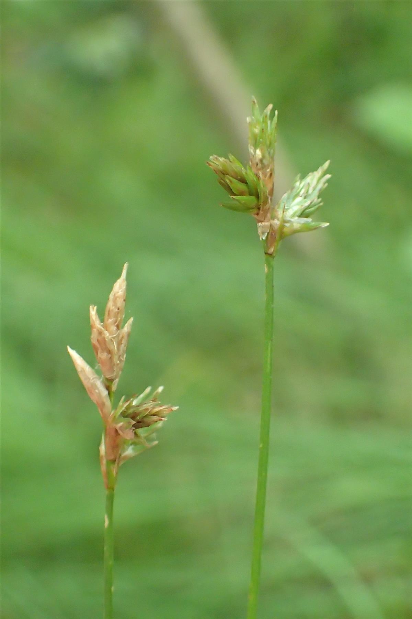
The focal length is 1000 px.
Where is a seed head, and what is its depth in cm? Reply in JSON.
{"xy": [262, 185], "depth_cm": 11.0}
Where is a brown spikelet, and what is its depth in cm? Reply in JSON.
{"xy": [103, 346], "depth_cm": 11.3}
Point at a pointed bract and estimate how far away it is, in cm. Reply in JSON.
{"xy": [92, 384], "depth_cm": 11.4}
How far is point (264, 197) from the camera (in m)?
0.11
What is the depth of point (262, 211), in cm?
11.1
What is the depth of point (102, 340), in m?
0.11
